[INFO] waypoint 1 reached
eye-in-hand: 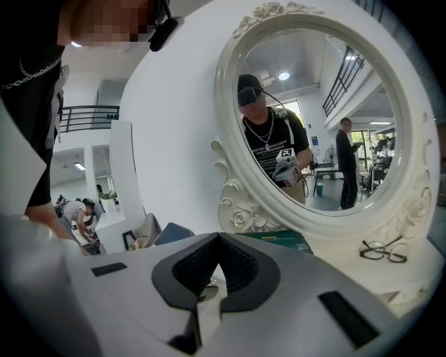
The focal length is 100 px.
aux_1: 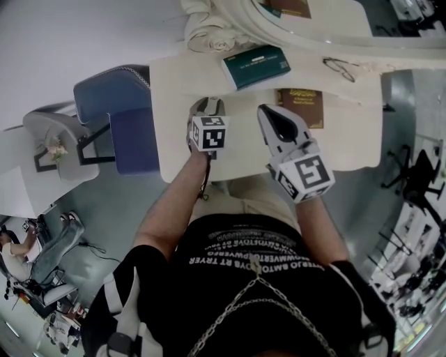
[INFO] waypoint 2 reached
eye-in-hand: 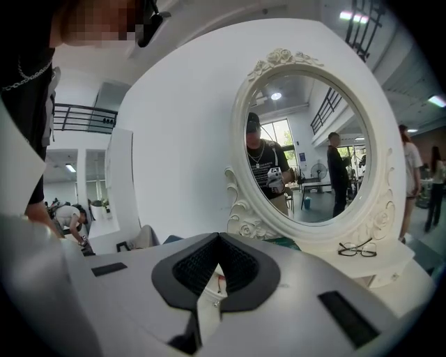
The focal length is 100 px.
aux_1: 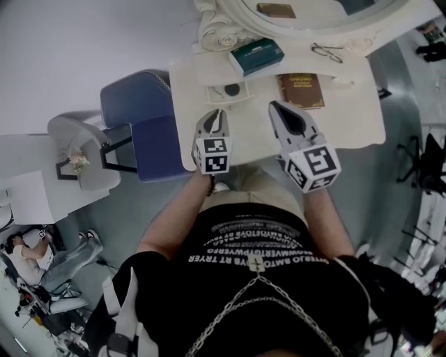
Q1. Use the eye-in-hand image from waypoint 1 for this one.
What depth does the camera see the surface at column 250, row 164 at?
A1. 0.247 metres.

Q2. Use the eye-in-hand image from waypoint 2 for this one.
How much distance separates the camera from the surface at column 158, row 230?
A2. 0.722 metres.

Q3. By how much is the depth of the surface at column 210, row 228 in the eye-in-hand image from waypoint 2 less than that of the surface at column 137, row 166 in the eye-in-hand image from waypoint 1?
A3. 0.406 metres.

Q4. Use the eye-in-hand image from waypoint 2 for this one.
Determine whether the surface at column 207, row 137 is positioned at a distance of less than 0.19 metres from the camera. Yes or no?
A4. No.

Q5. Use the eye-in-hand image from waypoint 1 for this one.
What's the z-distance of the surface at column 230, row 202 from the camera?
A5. 0.302 metres.

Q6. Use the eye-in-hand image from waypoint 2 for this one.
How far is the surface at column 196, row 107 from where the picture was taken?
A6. 0.480 metres.

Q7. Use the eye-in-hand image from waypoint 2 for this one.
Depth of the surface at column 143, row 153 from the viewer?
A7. 0.778 metres.

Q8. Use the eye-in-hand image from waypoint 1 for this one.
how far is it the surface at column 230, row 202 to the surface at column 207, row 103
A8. 0.340 metres.

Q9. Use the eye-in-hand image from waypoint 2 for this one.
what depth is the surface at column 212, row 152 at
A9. 0.448 metres.

